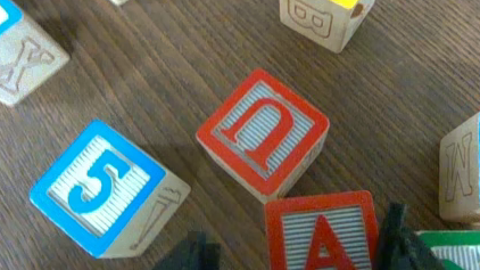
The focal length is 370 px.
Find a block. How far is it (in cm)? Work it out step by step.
Location: (108, 193)
Opposite edges: (73, 239), (142, 151)
Size in pixels = √((142 − 73)² + (239 − 151)²) = 112 px
Real size ≈ 3.0 cm
Depth = focal length × real size / size in pixels = 370 × 3.0 / 112 = 9.9 cm
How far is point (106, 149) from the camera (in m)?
0.110
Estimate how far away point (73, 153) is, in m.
0.110
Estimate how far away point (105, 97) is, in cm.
14.8
